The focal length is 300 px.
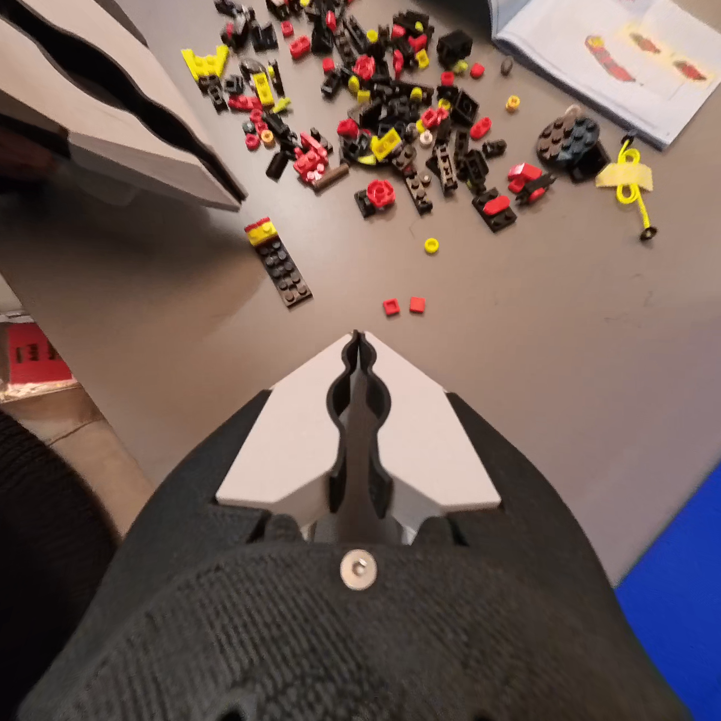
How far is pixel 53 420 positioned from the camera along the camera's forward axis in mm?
211

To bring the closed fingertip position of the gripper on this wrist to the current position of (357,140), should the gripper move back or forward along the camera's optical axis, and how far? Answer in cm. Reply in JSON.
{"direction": "forward", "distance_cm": 3.4}

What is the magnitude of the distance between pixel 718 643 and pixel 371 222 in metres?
0.225

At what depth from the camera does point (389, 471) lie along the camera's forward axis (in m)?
0.070

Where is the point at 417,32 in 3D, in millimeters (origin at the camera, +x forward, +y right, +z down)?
(202, 38, -219)

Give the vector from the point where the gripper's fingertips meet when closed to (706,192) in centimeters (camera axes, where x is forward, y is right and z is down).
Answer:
(3.2, 21.2, -8.8)

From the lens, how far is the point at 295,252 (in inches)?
7.11

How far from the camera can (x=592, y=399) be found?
16.2cm

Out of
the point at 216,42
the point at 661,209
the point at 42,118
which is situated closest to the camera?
the point at 42,118

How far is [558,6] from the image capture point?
8.18 inches

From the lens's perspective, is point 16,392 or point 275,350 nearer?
point 275,350

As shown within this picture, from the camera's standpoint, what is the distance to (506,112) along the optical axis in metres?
0.198

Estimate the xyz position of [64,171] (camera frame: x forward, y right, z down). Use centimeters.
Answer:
(19.1, -18.8, -12.0)

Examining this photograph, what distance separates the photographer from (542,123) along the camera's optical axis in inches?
7.73

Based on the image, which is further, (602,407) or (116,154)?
(602,407)

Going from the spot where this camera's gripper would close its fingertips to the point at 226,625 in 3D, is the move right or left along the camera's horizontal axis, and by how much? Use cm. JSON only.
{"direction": "left", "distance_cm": 1.9}

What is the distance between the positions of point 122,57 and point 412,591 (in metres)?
0.208

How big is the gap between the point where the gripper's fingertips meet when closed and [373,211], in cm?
8.1

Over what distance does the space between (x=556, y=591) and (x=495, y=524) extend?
0.50 inches

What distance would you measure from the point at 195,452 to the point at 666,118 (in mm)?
313

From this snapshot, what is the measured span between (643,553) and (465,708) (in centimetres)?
17.3

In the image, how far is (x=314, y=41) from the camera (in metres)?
0.202

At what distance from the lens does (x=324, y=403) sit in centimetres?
9.0

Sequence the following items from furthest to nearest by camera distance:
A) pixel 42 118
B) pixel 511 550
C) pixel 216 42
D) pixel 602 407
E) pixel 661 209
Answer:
pixel 216 42, pixel 661 209, pixel 602 407, pixel 42 118, pixel 511 550

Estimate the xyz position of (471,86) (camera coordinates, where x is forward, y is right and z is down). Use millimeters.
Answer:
(202, 74, -183)

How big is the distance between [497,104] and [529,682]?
0.273 meters

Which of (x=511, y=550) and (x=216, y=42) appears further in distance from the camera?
(x=216, y=42)
